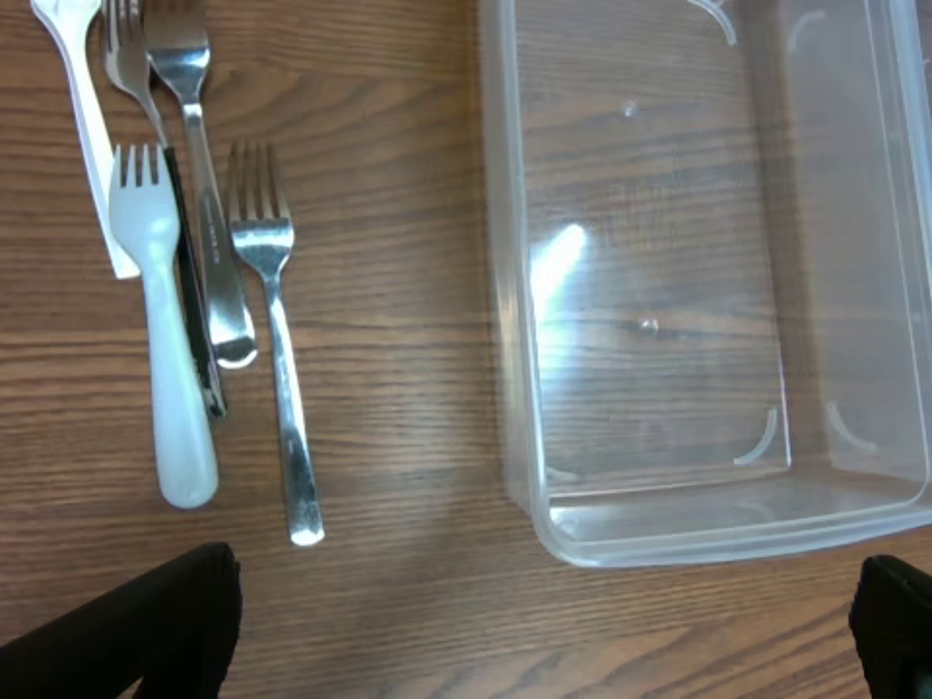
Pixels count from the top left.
Input: Someone directly in front of the camera, looking back at it, wants to face the thin utensil seen at column 144, row 202. Should they turn right or left? Answer in JSON.
Output: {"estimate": "right"}
Input: Which side border of the image, left or right, has more space between it and the fork seen at column 261, row 222? Answer in JSON.
Output: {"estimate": "right"}
